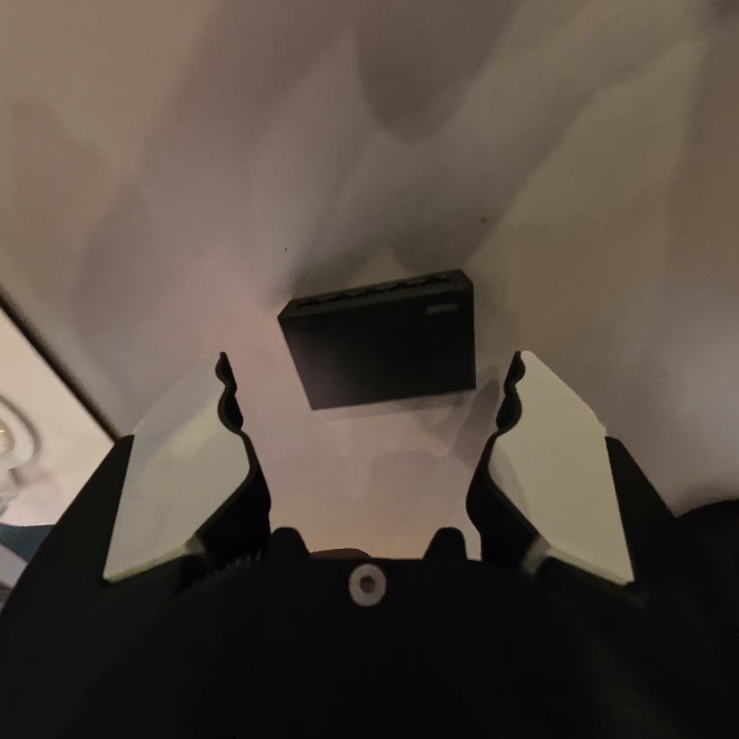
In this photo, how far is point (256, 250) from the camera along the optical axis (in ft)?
0.465

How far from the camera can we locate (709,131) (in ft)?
0.369

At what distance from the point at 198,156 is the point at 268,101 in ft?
0.115

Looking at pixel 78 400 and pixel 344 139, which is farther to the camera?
pixel 78 400

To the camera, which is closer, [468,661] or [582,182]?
[468,661]

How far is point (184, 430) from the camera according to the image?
0.082 metres

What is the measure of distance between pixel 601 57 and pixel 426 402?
15.4 cm

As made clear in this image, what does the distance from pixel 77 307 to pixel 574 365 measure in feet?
0.861

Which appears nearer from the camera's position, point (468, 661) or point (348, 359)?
point (468, 661)

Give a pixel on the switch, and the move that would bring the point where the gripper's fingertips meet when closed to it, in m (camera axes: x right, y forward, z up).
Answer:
(380,344), offset (0.004, -0.005, 0.001)

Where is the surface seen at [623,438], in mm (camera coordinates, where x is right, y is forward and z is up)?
(156, 191, -42)

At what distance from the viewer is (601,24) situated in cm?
10.0

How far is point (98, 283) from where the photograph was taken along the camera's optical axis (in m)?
0.153

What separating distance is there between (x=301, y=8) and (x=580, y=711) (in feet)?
0.582

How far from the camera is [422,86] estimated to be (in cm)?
11.0

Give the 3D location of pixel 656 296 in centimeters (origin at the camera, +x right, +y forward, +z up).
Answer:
(13.4, 14.5, 3.4)

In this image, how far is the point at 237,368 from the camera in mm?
176

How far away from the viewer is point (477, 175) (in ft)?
0.403
